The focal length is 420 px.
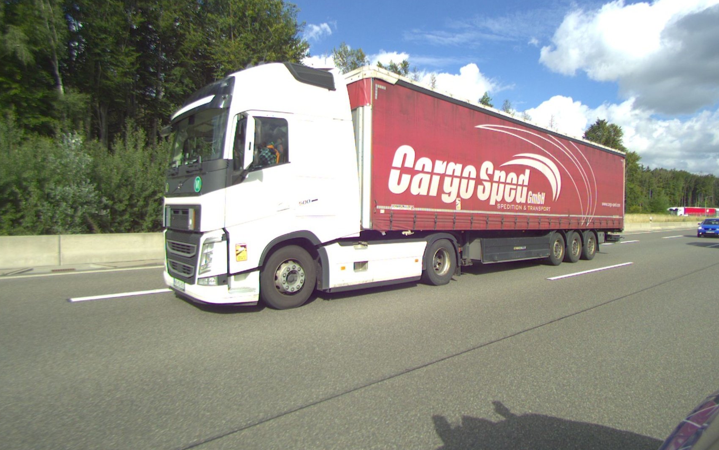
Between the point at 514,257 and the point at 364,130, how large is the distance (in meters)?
5.81

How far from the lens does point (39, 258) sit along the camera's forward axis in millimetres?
10656

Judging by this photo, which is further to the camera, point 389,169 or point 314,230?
point 389,169

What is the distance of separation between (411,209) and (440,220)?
2.95 ft

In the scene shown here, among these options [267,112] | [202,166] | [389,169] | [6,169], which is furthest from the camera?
[6,169]

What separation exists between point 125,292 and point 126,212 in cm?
2132

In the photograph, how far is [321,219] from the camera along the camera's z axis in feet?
22.6

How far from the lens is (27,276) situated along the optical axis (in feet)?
31.0

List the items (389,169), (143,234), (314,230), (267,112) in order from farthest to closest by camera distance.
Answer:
1. (143,234)
2. (389,169)
3. (314,230)
4. (267,112)

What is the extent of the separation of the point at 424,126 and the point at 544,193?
5.36 meters

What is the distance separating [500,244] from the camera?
10451 mm

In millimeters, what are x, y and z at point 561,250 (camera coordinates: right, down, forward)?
(6264, 750, 12958)

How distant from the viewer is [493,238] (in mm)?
10275

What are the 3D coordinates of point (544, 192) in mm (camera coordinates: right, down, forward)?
(5272, -886, 11884)

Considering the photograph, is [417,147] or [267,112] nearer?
[267,112]

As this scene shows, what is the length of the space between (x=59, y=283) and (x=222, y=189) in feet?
15.6

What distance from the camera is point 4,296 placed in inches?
283

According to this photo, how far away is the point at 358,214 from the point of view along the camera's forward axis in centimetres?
743

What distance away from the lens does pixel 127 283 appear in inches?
342

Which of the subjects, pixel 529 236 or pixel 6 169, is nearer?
pixel 529 236

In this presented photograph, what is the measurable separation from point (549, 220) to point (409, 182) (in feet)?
19.6

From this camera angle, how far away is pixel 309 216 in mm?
6742

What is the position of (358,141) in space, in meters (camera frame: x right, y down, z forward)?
(-0.01, -1.43, 7.42)
